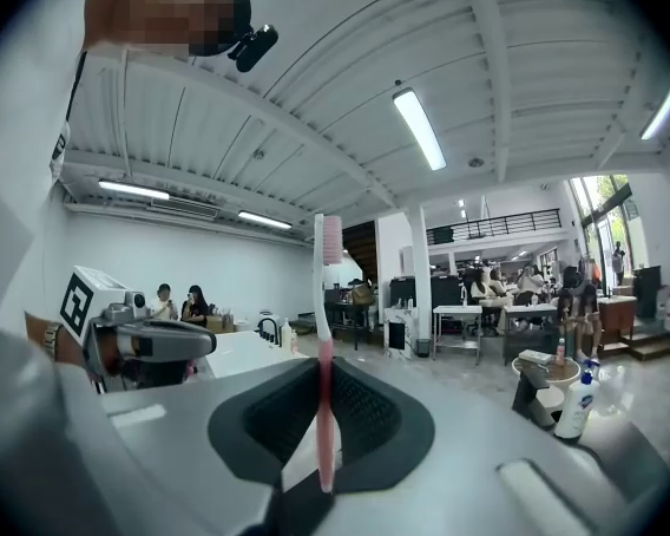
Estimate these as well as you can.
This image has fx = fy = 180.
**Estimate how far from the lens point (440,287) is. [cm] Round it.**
Point (440,287) is at a depth of 302 cm.

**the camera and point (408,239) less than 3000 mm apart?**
Nope

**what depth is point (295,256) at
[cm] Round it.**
The camera sees point (295,256) at a depth of 550 cm.

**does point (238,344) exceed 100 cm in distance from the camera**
Yep

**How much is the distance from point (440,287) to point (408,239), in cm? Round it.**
The vector from point (440,287) to point (408,239) has a length of 248 cm.

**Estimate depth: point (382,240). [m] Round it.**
The depth of point (382,240) is 3.86 m.

